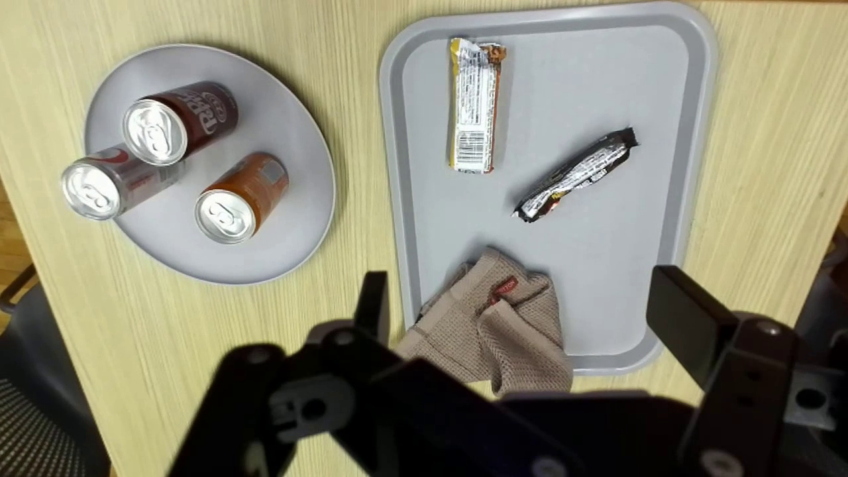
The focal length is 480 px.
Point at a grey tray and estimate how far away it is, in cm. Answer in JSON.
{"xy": [610, 278], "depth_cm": 54.8}
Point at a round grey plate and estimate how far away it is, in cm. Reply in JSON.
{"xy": [291, 218], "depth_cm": 53.7}
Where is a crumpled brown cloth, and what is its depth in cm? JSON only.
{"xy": [490, 324], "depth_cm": 54.2}
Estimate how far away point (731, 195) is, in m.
0.500
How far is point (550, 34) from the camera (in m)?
0.442
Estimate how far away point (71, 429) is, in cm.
108.0
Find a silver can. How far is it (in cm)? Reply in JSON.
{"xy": [135, 176], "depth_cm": 43.8}
